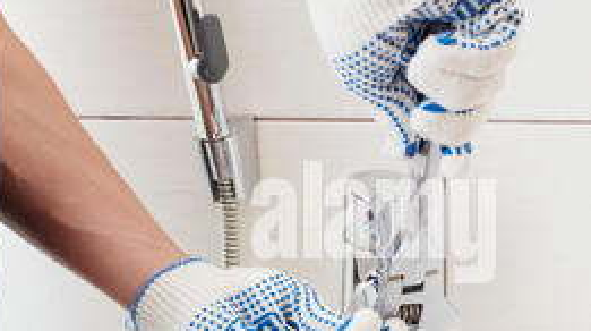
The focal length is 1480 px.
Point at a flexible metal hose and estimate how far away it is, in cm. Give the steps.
Position in the image: (229, 225)
Endpoints: (227, 182), (234, 266)
Size in the image = sqrt((234 - 227)^2 + (266 - 182)^2) = 84 px
Actual size ≈ 6.3 cm
Depth = focal length * actual size / size in the image = 1480 * 6.3 / 84 = 111.0 cm
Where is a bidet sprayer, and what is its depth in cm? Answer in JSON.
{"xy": [207, 73], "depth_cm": 104.4}
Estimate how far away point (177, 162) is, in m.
1.170
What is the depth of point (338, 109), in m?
1.130
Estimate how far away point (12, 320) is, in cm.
122.5
